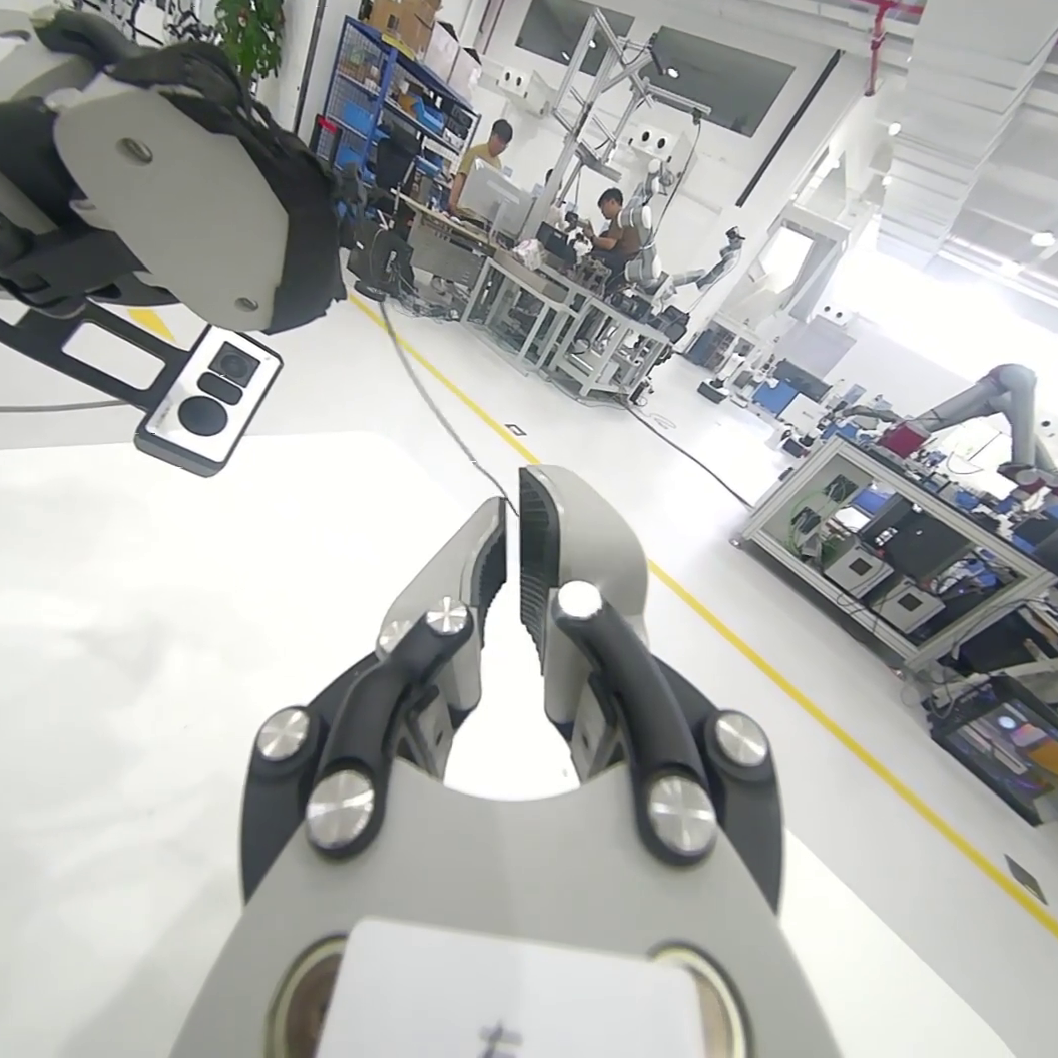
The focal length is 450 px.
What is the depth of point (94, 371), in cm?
18.9
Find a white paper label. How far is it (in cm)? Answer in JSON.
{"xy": [416, 990], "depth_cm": 4.2}
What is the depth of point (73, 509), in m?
0.38
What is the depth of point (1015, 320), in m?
4.71
